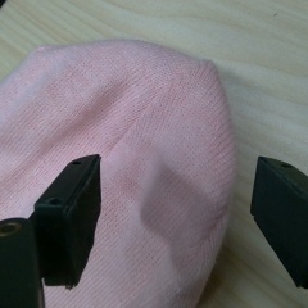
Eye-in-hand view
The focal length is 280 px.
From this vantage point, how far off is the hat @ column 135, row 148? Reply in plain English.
131 millimeters from the camera.

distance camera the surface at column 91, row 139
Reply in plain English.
142 millimeters.

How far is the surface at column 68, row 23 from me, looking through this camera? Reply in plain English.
That's 195 millimeters.

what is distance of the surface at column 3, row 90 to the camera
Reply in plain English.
It's about 151 millimeters away.

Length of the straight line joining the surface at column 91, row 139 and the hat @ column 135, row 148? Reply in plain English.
It comes to 26 millimeters.

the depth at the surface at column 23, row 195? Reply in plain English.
The surface at column 23, row 195 sits about 153 millimeters away.

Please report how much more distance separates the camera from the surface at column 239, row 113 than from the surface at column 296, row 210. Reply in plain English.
The surface at column 239, row 113 is 76 millimeters farther back.

